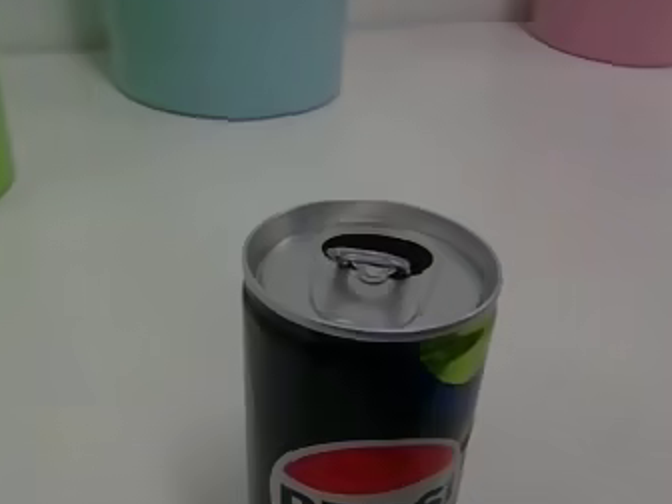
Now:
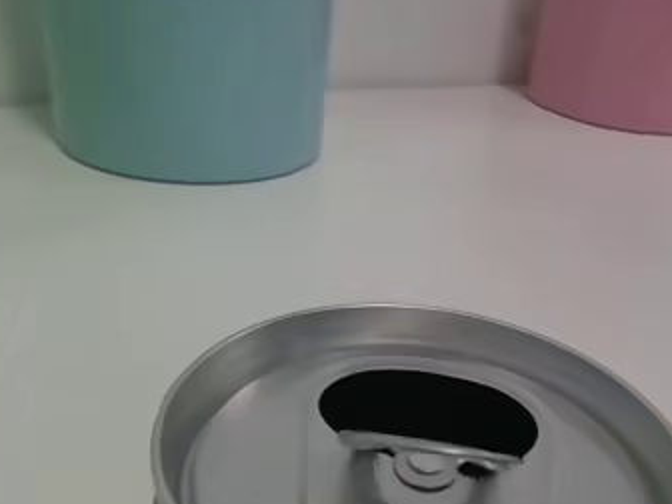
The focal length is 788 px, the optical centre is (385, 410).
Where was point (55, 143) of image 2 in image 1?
[113, 84]
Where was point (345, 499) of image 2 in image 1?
[332, 285]
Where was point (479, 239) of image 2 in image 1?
[472, 165]
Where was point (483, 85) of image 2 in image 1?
[491, 21]
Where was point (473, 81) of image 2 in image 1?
[482, 17]
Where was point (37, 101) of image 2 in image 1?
[96, 47]
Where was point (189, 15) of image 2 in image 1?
out of view
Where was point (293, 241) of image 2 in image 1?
[316, 168]
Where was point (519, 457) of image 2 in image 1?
[422, 273]
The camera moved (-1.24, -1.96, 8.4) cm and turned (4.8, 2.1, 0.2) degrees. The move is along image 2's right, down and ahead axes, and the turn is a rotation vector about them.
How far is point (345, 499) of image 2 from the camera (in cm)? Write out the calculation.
Same point in image 1: (332, 285)
Lens distortion: small
Corrected for the turn = (332, 285) rotated by (-4.8, -2.1, -0.2) degrees = (303, 352)
Disparity in y = 352 - 499 = -147 px
Pixels from centre = 352 - 410 = -58 px
Depth = (focal length * move down - pixels from centre * move ahead) / disparity = (788 * (-1.96) - (-58) * 8.4) / (-147) = (-1544.48 - (-487.2)) / (-147) = -1057.28 / (-147) = 7.2 cm
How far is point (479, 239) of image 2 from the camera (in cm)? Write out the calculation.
Same point in image 1: (472, 165)
Lens distortion: small
Corrected for the turn = (472, 165) rotated by (-4.8, -2.1, -0.2) degrees = (441, 236)
Disparity in x = 441 - 479 = -38 px
Pixels from centre = 441 - 385 = 56 px
Depth = (focal length * move right - pixels from centre * move ahead) / disparity = (788 * (-1.24) - 56 * 8.4) / (-38) = (-977.12 - 470.4) / (-38) = -1447.52 / (-38) = 38.1 cm
